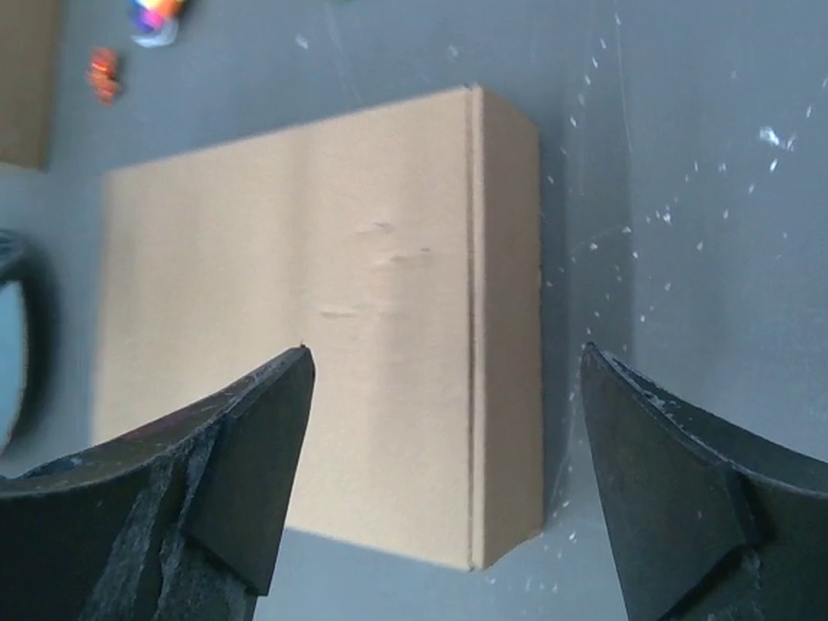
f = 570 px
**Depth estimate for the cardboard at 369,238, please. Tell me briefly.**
23.5 centimetres or so.

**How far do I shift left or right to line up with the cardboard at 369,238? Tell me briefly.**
Estimate: 3.4 centimetres to the left.

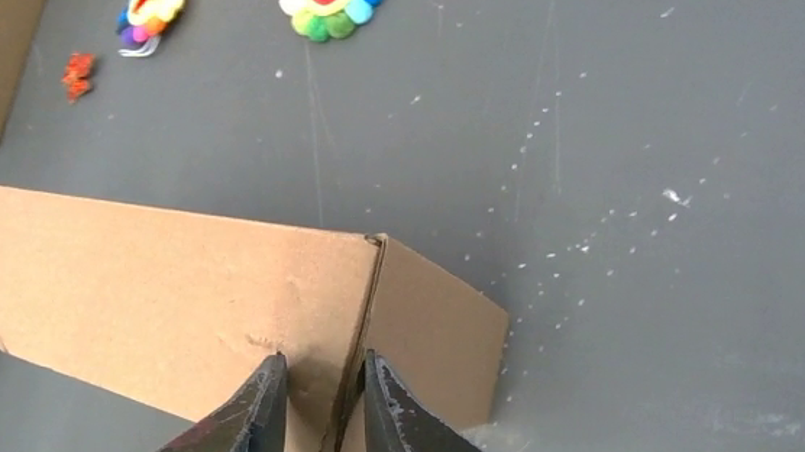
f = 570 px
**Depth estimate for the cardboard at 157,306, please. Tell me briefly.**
17.8 centimetres or so.

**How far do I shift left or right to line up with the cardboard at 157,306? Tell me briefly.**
Estimate: 5.4 centimetres to the left.

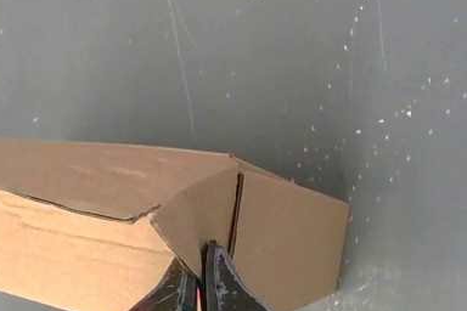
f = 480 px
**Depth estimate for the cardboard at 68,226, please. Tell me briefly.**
18.3 centimetres or so.

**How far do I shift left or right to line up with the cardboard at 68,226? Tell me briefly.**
Estimate: 5.3 centimetres to the left.

